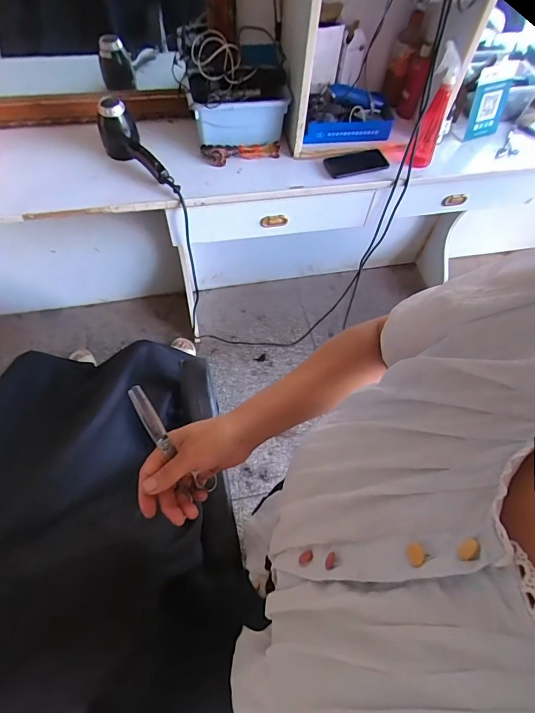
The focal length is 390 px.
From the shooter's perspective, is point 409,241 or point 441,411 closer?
point 441,411

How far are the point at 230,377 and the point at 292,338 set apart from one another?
0.307m

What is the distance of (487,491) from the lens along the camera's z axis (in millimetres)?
196

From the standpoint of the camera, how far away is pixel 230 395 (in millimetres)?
1488

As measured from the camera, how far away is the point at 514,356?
8.84 inches

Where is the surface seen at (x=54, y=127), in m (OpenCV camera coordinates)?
(-0.546, -0.588, 1.008)

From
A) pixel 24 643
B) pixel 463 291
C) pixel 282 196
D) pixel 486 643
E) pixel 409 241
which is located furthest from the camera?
pixel 409 241

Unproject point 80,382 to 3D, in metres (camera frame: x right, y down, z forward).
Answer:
(-0.467, 0.066, 0.982)

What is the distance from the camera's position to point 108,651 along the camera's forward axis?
0.412m

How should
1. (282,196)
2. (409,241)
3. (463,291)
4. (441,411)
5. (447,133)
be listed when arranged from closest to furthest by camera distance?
1. (441,411)
2. (463,291)
3. (282,196)
4. (447,133)
5. (409,241)

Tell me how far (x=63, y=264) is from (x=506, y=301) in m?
1.523

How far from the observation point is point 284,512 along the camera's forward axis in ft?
0.999

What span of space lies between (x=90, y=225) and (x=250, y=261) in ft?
2.020

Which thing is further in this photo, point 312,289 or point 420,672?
point 312,289

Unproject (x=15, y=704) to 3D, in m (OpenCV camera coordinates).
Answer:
(-0.211, 0.292, 0.330)

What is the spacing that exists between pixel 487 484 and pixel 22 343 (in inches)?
67.99

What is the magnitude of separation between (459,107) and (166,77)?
839 mm

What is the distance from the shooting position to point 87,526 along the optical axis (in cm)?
44.9

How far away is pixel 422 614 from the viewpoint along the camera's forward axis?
186mm

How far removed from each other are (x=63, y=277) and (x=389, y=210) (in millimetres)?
1192

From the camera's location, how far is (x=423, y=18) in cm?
97.3

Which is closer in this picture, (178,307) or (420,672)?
(420,672)

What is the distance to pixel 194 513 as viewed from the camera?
39.3cm
